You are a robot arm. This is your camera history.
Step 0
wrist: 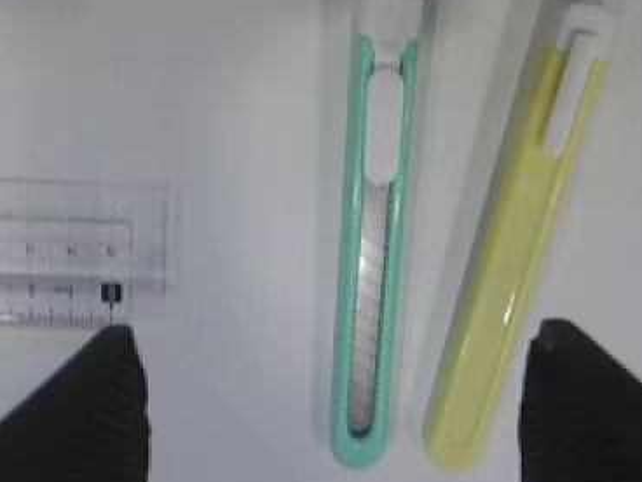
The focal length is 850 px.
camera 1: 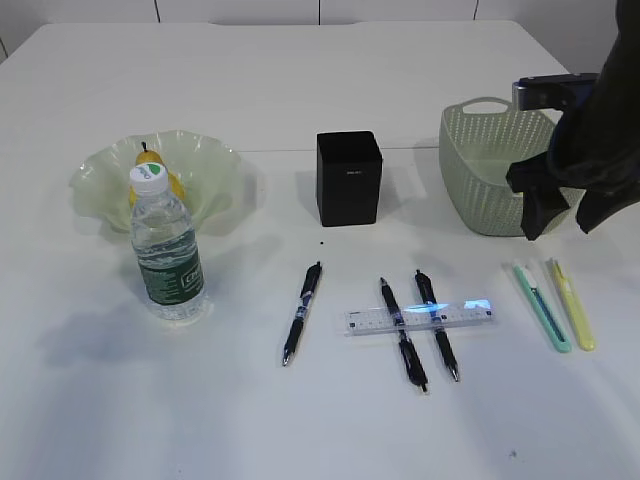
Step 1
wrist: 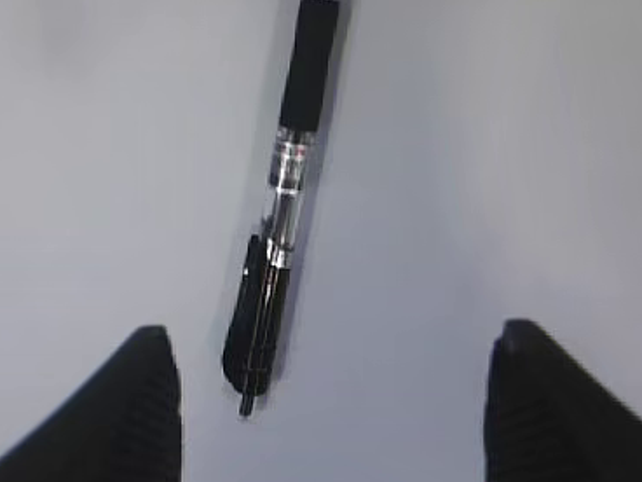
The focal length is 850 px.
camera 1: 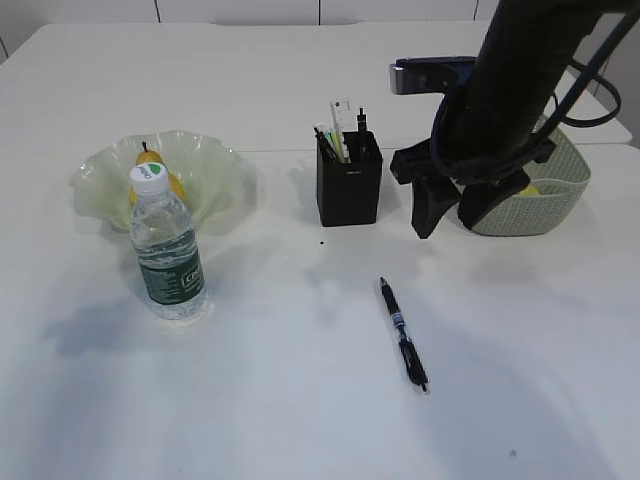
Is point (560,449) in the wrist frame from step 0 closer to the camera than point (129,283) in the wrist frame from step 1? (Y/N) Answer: Y
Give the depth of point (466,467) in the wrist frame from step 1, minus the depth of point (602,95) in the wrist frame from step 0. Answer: 60 mm
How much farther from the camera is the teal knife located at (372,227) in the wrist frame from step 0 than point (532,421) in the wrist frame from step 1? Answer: 128 mm
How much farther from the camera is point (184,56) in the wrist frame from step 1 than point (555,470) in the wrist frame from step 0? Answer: 143 mm
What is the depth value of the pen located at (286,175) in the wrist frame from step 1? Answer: ~247 mm
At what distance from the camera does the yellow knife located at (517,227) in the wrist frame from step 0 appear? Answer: ~220 mm
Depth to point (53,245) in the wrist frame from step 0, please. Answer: ~219 mm
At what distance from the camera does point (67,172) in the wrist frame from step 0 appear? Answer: ~223 mm
